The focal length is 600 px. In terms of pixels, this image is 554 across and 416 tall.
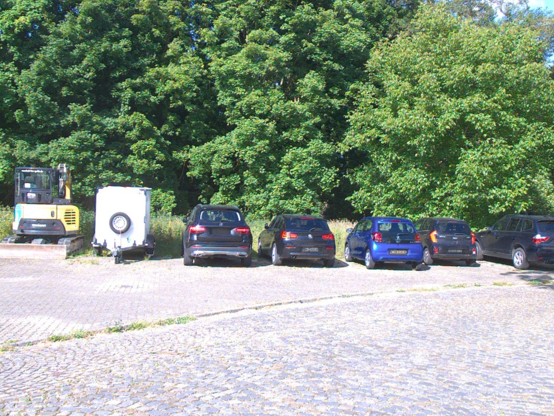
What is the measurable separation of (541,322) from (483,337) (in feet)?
6.06

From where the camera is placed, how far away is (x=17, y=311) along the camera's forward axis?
30.2 ft

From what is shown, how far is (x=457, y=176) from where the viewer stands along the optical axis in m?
27.2

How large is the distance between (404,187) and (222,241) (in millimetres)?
13872

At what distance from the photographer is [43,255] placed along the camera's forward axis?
17.2m

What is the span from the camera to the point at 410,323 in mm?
8644

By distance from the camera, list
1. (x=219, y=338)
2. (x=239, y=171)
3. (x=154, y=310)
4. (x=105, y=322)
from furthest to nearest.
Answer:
1. (x=239, y=171)
2. (x=154, y=310)
3. (x=105, y=322)
4. (x=219, y=338)

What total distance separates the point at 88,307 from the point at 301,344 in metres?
4.20

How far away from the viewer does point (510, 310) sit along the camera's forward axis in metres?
10.3

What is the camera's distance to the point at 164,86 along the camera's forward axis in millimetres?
29035

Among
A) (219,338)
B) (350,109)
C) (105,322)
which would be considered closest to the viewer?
(219,338)

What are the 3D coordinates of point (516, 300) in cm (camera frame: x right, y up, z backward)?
(466, -170, -1174)

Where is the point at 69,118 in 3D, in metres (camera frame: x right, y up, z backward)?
(-9.52, 3.90, -27.74)

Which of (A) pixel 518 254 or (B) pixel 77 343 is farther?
(A) pixel 518 254

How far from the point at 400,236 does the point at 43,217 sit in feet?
34.5

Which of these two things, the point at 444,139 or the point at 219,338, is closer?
the point at 219,338

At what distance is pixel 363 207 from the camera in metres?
37.0

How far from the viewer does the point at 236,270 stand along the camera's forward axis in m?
15.5

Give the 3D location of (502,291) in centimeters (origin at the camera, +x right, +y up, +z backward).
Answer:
(490, -172, -1315)

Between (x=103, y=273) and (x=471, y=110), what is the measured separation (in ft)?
57.4

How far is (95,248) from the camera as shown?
718 inches

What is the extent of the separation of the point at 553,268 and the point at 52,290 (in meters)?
15.4

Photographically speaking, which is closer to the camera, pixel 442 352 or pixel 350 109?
pixel 442 352
